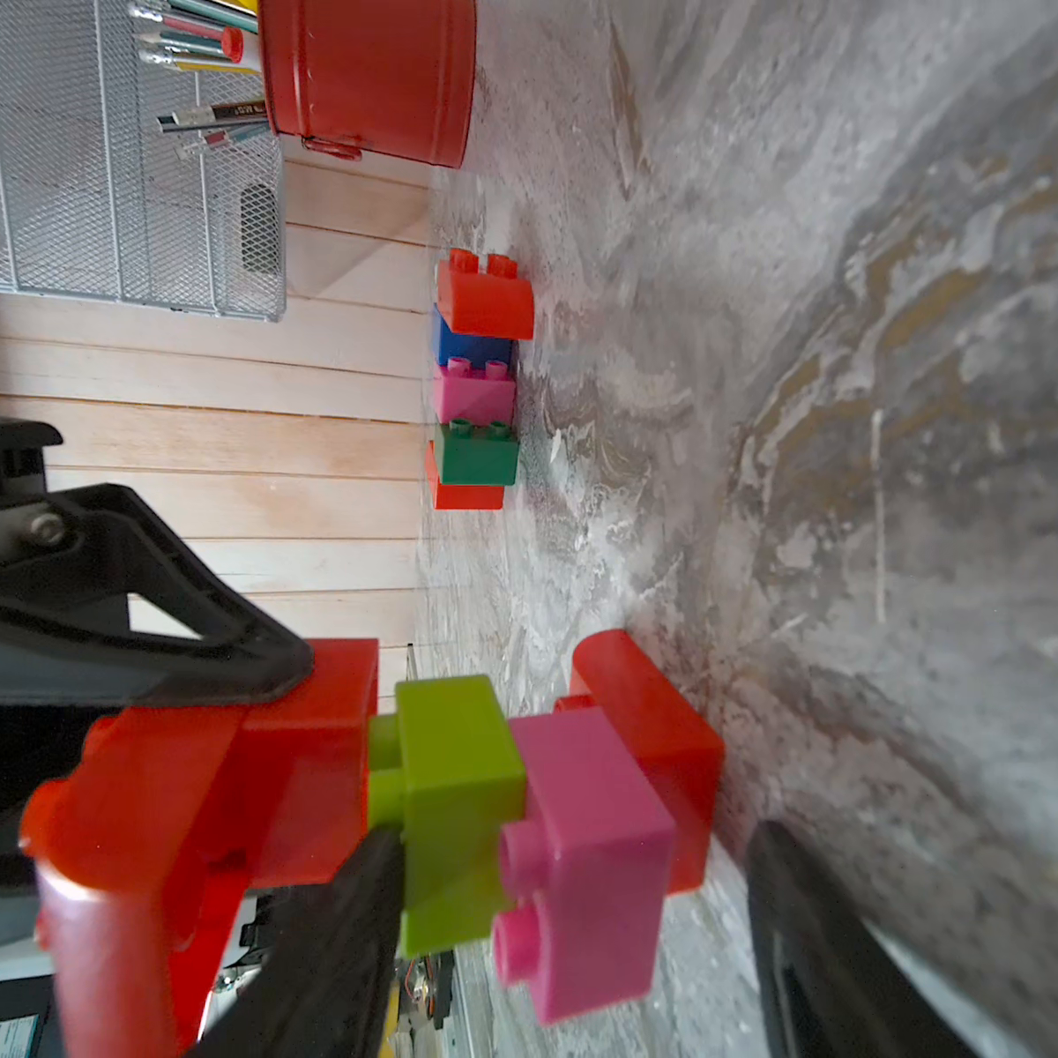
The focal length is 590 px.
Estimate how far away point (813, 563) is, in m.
0.09
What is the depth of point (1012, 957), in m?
0.06
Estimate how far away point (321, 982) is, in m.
0.07
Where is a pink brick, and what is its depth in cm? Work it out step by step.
Pixel: (588, 853)
Edges: (499, 859), (668, 875)
Apparent size = sqrt((668 - 499)^2 + (875 - 859)^2) = 170 px
Actual size: about 2.7 cm
Distance = focal length * actual size / apparent size = 590 * 2.7 / 170 = 9.4 cm
